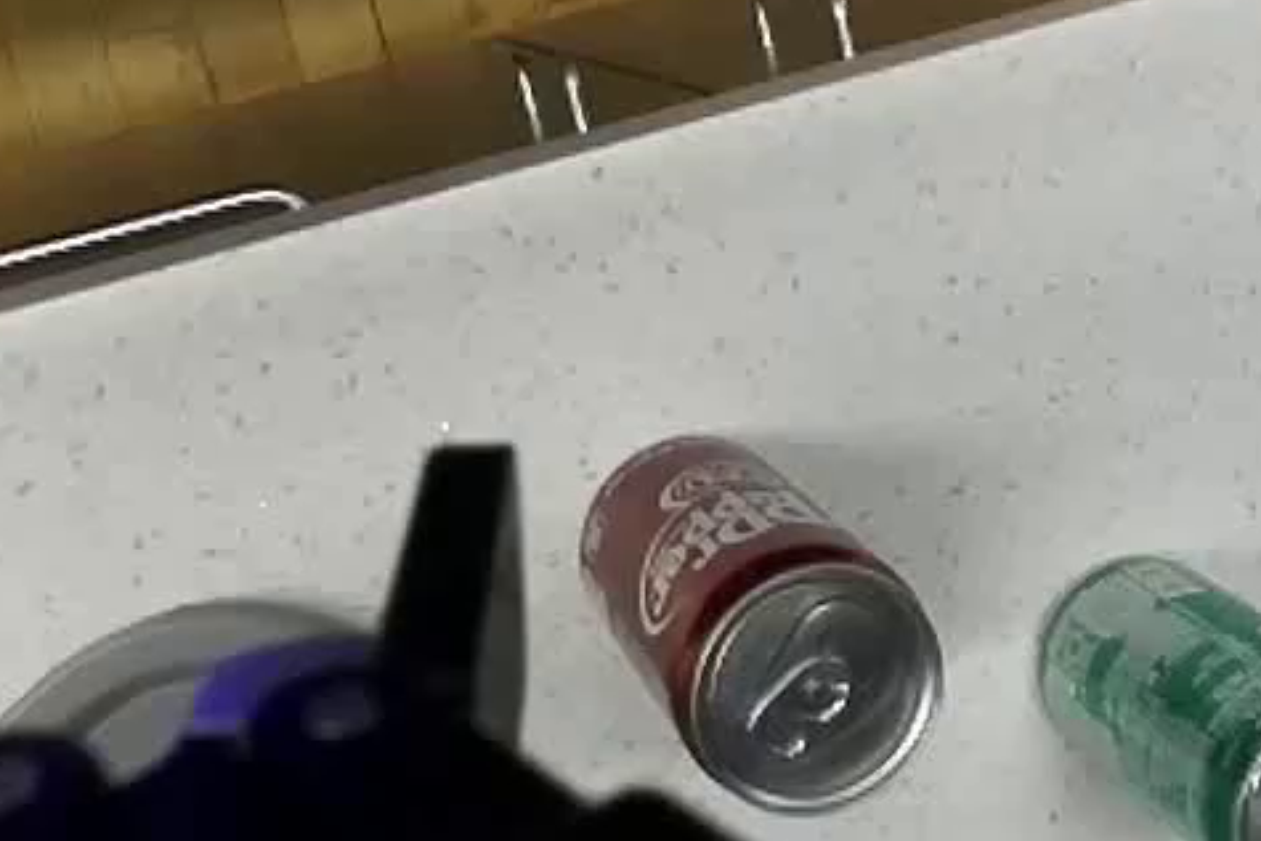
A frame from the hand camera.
How much distance lies between the red can located at 773,630 and the green can located at 1246,730, point to point?
a. 3 cm
b. 6 cm
c. 12 cm
c. 12 cm
How wide does the hand have to open to take the red can located at 773,630?
a. 9 cm
b. 5 cm
b. 5 cm
What's the distance to the green can located at 1246,730 from the camera position?
a. 13 cm
b. 23 cm
c. 43 cm
c. 43 cm
Depth estimate for the red can located at 773,630, please.
a. 27 cm
b. 39 cm
b. 39 cm
